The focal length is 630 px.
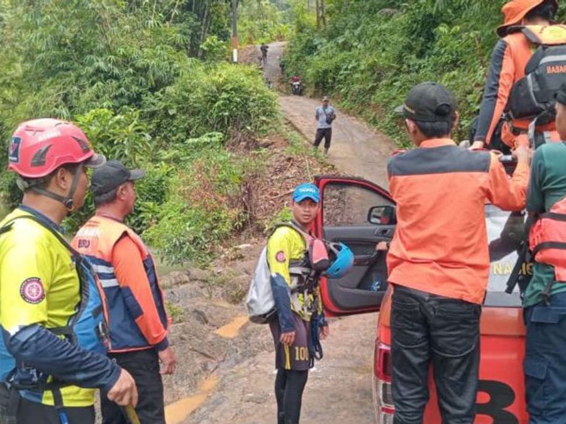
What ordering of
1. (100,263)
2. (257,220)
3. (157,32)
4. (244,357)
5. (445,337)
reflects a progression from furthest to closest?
(157,32) > (257,220) > (244,357) > (100,263) > (445,337)

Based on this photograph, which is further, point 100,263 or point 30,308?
point 100,263

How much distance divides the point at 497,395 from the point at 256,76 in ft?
52.2

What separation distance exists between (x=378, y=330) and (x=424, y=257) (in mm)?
542

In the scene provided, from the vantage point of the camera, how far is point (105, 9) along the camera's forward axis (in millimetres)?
18248

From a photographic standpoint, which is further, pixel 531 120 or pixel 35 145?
pixel 531 120

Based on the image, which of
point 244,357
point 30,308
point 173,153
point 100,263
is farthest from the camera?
point 173,153

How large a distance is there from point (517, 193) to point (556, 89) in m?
0.99

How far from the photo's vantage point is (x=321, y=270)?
3.85 meters

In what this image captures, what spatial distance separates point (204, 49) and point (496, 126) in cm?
2056

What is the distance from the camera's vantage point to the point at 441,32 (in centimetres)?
1598

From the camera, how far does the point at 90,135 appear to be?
49.7ft

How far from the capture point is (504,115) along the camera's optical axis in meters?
3.78

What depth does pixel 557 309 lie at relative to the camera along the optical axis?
240cm

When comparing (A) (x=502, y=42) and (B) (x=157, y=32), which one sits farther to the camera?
(B) (x=157, y=32)

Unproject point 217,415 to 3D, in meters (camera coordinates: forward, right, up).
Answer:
(4.88, -0.50, -1.58)

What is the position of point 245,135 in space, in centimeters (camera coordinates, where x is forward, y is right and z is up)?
(1530, -91, 187)

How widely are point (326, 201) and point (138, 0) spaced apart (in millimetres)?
14376

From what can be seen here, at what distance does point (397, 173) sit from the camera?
112 inches

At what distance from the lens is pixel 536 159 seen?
2585mm

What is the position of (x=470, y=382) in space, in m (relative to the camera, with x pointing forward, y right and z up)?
(2.58, 0.78, -0.71)

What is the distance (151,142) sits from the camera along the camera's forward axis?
16.7 meters

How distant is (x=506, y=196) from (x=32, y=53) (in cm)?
1860
